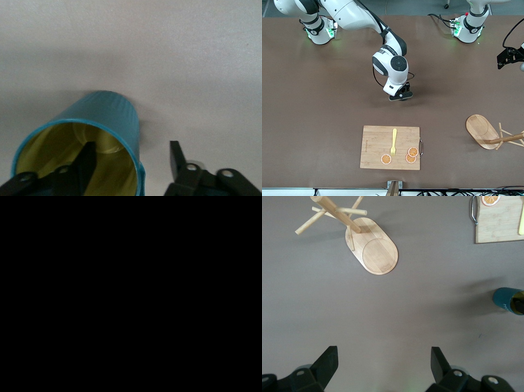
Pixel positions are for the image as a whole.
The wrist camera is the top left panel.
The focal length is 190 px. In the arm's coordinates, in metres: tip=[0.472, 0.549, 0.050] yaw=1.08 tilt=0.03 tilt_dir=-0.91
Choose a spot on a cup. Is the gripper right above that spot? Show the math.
Cup: at (102, 123)
Where the gripper would land: (135, 128)
Gap right in the picture ≈ -0.017 m
Gap up in the picture ≈ 0.036 m
Picture right, in the arm's axes = (cos(yaw), sin(yaw)) = (cos(1.08), sin(1.08)) = (0.471, 0.882)
Picture up, in the arm's axes = (-sin(yaw), cos(yaw)) = (-0.882, 0.471)
Move = gap right × picture right + gap up × picture up = -0.017 × (0.471, 0.882) + 0.036 × (-0.882, 0.471) = (-0.040, 0.002) m
Target = tip + move = (0.472, 0.549) + (-0.040, 0.002) = (0.432, 0.551) m
Length of the move = √((-0.040)² + 0.002²) = 0.040 m
Lined up (within 0.02 m)? 0.040 ≥ 0.02, so no
